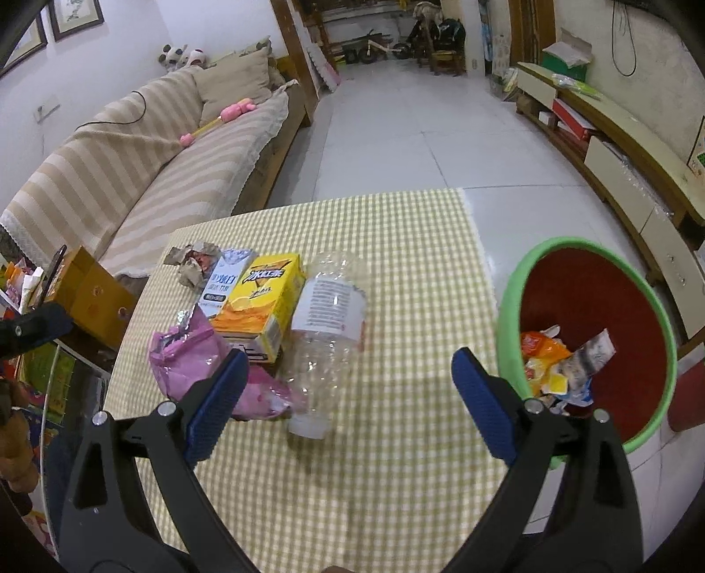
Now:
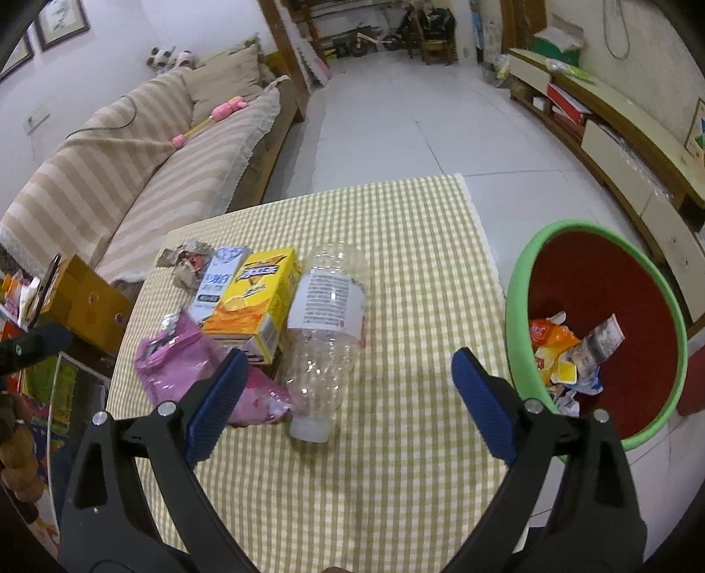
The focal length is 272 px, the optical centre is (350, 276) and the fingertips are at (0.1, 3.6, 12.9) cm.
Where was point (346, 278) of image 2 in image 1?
[348, 284]
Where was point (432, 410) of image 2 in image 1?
[425, 413]
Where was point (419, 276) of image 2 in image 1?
[417, 285]
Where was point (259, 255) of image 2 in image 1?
[265, 258]
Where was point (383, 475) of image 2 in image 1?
[376, 473]
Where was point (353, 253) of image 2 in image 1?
[355, 261]
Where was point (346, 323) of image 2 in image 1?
[347, 327]
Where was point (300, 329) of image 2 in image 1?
[304, 331]
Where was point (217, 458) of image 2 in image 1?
[217, 452]
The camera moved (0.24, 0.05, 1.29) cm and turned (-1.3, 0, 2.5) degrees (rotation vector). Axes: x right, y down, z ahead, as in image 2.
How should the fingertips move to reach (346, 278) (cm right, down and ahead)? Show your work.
Match in image 1: (348, 284)
Lens distortion: small
Without the rotation = (348, 284) rotated by (1.3, 0, -2.5) degrees = (348, 278)
Parallax in x = 348 − 346 = 2 px, too small to triangulate
Depth ≈ 22.9 cm
Right of the camera = (x − centre x) × depth / focal length = (346 − 350) × 22.9 / 272 = -0.3 cm
Down from the camera = (y − centre y) × depth / focal length = (278 − 276) × 22.9 / 272 = 0.2 cm
From the fingertips = (right, down, depth) − fingertips = (-0.3, 0.2, 22.9) − (0.1, 3.6, 12.9) = (-0.4, -3.4, 10.0) cm
Between the fingers? no
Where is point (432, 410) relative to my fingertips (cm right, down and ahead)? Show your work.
Match in image 1: (425, 413)
Lens distortion: too large to triangulate
Depth ≈ 19.3 cm
Right of the camera ≈ 6.6 cm
Down from the camera ≈ 10.8 cm
From the fingertips = (right, down, depth) − fingertips = (6.6, 10.8, 19.3) − (0.1, 3.6, 12.9) = (6.5, 7.2, 6.4) cm
Between the fingers? no
